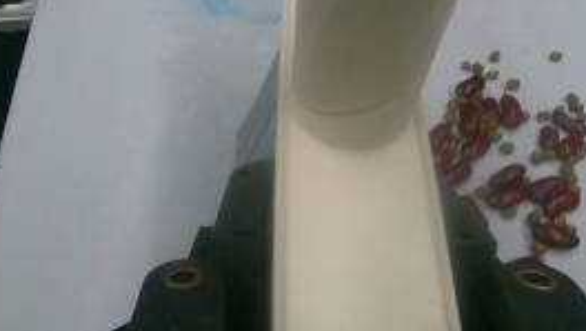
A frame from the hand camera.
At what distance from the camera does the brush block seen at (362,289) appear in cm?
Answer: 7.4 cm
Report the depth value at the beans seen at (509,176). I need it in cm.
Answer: 18.0 cm
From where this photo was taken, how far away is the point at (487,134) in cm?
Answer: 19.3 cm
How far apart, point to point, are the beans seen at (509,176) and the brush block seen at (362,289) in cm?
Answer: 12.8 cm
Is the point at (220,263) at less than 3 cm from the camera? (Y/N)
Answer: N
